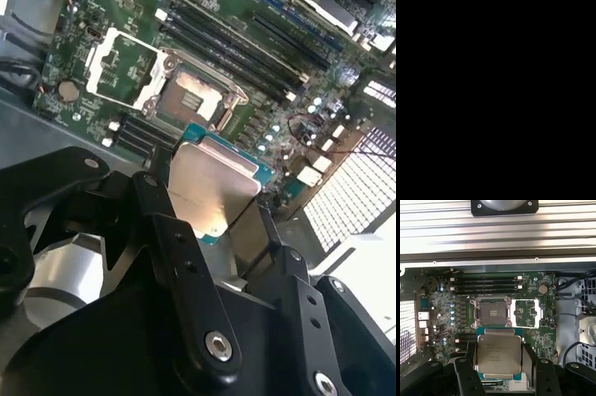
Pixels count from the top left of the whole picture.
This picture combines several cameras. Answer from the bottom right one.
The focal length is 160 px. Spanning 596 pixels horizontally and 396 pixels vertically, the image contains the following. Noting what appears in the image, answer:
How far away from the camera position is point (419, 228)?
0.373 m

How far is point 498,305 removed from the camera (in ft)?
1.205

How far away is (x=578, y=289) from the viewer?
39.7cm

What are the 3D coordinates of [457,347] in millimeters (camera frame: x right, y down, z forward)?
(-90, 109, 352)

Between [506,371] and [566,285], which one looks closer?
[506,371]

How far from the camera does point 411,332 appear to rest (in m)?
0.303

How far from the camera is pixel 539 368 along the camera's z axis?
101mm

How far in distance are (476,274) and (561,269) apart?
188mm

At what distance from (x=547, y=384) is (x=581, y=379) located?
2.8 centimetres

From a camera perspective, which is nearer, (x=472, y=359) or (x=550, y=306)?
(x=472, y=359)

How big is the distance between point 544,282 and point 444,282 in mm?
226

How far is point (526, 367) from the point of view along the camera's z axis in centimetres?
13.7

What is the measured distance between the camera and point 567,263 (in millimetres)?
237

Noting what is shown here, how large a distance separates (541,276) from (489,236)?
15.2cm

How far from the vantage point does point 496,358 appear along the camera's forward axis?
158 mm

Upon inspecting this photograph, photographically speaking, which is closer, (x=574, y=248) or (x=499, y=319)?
(x=574, y=248)

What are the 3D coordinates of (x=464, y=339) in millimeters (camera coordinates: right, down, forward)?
(-75, 94, 359)
